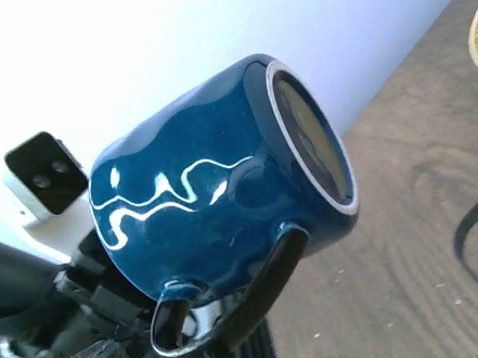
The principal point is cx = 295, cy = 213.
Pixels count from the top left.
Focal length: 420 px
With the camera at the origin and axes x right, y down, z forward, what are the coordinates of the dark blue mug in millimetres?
(-22, -9, 144)
